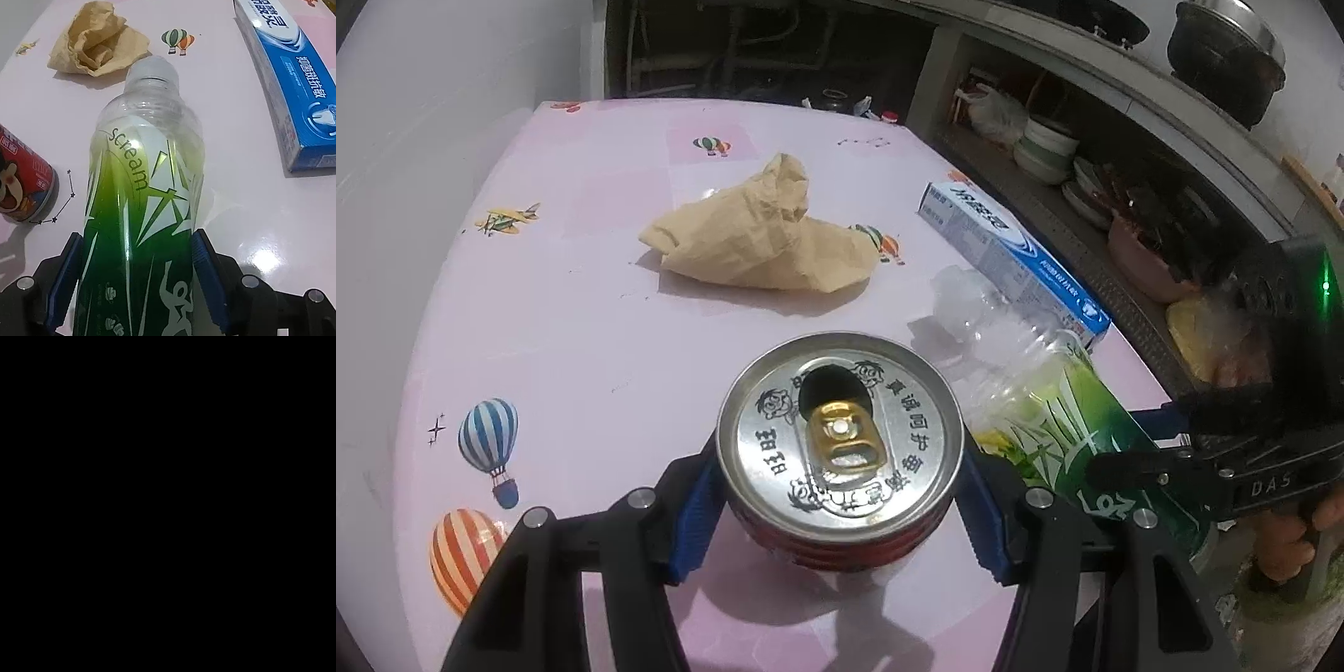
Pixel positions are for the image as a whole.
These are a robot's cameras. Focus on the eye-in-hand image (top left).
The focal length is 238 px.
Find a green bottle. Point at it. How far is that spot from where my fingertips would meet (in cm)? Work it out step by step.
Where the fingertips would meet: at (138, 244), depth ≈ 12.9 cm
Green bottle: at (142, 233), depth ≈ 10.0 cm
Forward = object depth - fingertip depth = 10.0 - 12.9 = -2.9 cm
Right of the fingertips ≈ 0.2 cm
Down from the fingertips ≈ -1.3 cm
Distance = √(forward² + right² + down²) = √((-2.9)² + 0.2² + (-1.3)²) = 3.2 cm
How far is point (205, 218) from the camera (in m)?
0.151
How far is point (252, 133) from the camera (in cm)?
16.0
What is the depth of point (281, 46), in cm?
13.8
